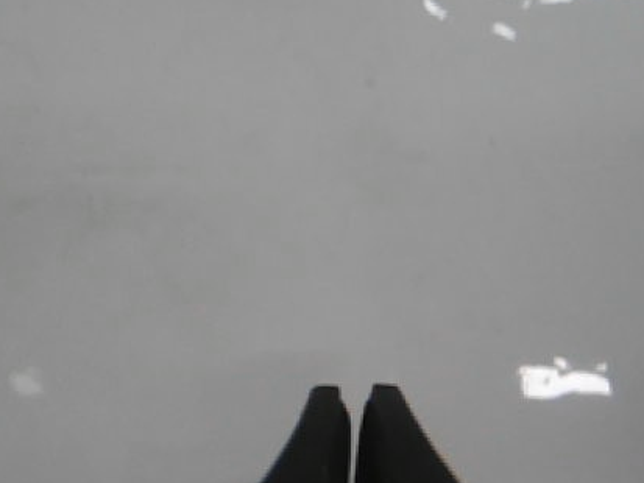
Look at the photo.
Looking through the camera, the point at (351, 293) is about 6.0 inches away.
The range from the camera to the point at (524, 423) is 5.7 inches.
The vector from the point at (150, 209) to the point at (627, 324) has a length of 3.8 inches.
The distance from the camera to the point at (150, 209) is 6.1 inches.
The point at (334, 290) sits 6.0 inches from the camera.
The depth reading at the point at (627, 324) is 5.8 inches.
